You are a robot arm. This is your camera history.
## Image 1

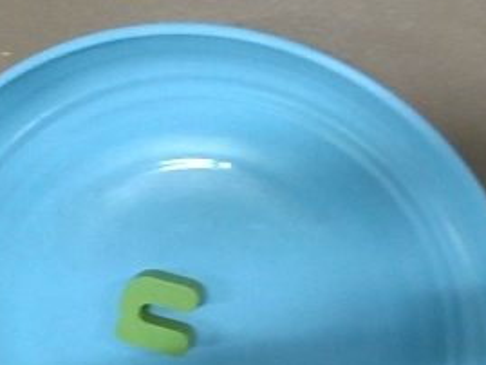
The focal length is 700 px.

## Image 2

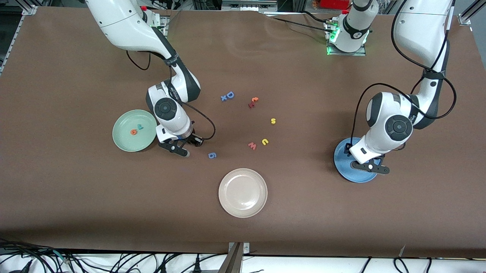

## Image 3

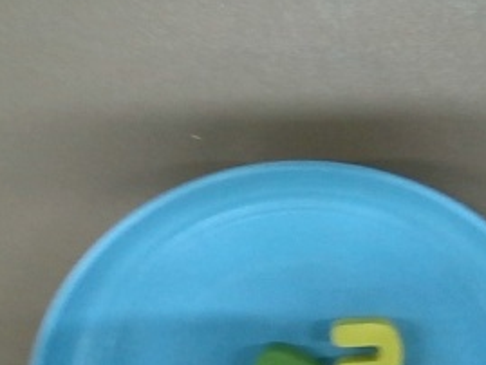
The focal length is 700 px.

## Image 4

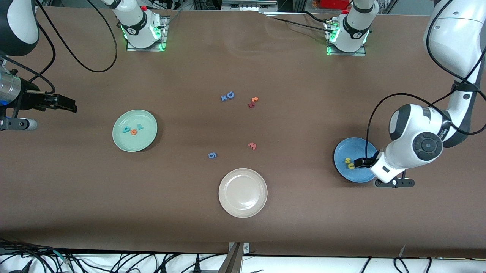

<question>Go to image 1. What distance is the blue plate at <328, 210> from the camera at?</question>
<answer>approximately 20.4 centimeters</answer>
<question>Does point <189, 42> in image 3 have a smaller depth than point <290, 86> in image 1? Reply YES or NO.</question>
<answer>NO</answer>
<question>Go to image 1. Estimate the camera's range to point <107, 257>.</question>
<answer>approximately 21.7 centimeters</answer>
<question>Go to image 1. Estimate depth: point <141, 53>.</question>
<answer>approximately 19.4 centimeters</answer>
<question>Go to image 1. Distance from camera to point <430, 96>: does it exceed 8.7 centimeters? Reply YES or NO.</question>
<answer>YES</answer>
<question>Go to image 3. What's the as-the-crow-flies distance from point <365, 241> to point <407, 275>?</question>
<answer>approximately 1.9 centimeters</answer>
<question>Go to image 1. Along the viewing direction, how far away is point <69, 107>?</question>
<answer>approximately 20.6 centimeters</answer>
